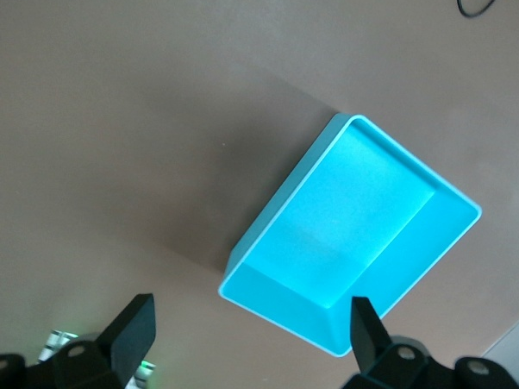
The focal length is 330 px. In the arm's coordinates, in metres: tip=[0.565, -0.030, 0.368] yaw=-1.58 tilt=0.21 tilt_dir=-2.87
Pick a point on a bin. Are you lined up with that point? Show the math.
Bin: at (353, 235)
Going straight down, the gripper lands at: (253, 146)
Error right in the picture ≈ 0.166 m
Error up in the picture ≈ -0.159 m
Picture right, in the arm's axes = (cos(yaw), sin(yaw)) = (cos(-1.58), sin(-1.58)) = (-0.009, -1.000)
Picture up, in the arm's axes = (-sin(yaw), cos(yaw)) = (1.000, -0.009)
Move = error right × picture right + error up × picture up = 0.166 × (-0.009, -1.000) + (-0.159) × (1.000, -0.009) = (-0.160, -0.165) m
New position = tip + move = (0.565, -0.030) + (-0.160, -0.165) = (0.405, -0.195) m
Distance to move = √((-0.160)² + (-0.165)²) = 0.230 m
Lined up (within 0.02 m)? 0.230 ≥ 0.02, so no
